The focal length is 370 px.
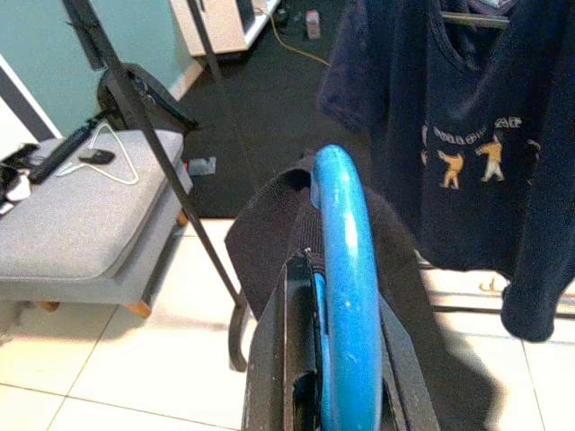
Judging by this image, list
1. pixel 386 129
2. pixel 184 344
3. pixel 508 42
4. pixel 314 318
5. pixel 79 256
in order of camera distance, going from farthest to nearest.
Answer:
pixel 184 344 → pixel 79 256 → pixel 386 129 → pixel 508 42 → pixel 314 318

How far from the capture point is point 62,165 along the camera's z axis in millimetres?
1073

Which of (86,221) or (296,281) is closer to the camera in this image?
(296,281)

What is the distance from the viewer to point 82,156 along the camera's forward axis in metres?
1.045

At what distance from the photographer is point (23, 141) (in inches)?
47.77

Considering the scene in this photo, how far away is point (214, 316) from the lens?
106.0 cm

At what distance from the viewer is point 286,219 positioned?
14.8cm

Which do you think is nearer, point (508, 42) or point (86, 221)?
point (508, 42)

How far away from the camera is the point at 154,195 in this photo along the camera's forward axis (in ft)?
3.178

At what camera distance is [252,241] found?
0.496ft

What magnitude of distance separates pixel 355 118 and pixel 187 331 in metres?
0.794

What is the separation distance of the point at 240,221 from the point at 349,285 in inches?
3.78

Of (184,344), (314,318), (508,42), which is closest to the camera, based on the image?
(314,318)

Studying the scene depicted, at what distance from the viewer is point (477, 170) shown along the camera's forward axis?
0.475 meters

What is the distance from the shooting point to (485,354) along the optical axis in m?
0.851

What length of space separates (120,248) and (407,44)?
735 millimetres

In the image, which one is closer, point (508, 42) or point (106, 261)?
point (508, 42)

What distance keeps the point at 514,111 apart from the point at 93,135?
1180 mm

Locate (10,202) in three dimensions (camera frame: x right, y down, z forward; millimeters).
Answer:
(-753, -25, 981)

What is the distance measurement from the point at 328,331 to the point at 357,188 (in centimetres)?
3.0

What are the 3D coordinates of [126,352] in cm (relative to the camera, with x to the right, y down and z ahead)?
(-46.2, 40.4, 103.4)

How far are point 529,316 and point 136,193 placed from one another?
2.848ft

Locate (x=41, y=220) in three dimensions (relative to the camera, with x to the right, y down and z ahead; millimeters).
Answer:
(-614, 22, 902)
